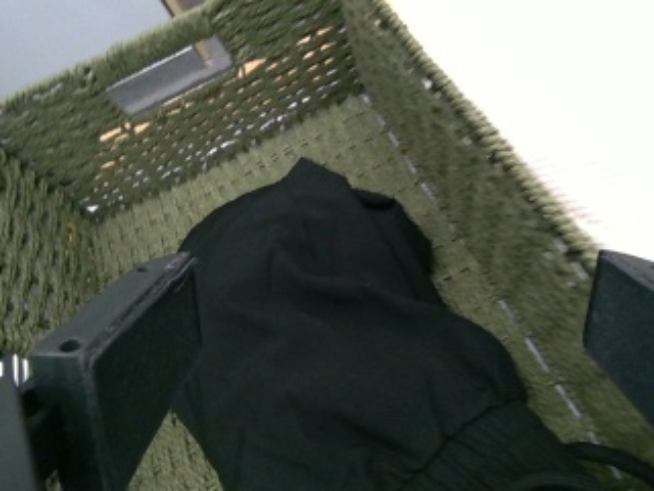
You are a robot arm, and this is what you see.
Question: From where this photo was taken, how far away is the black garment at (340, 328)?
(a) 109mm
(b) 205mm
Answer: (b) 205mm

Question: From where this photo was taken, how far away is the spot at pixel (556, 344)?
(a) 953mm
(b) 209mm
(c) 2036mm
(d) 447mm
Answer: (b) 209mm

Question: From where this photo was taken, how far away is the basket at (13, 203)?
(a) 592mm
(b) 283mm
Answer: (b) 283mm

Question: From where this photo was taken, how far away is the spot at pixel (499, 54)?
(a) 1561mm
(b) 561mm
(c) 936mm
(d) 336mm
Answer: (d) 336mm

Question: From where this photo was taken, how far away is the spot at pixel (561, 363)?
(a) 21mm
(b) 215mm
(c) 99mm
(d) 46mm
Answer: (b) 215mm

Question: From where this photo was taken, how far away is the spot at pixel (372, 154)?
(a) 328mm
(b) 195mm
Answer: (a) 328mm

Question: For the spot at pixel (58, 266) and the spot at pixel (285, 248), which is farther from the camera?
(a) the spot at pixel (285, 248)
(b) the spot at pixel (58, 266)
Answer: (b) the spot at pixel (58, 266)

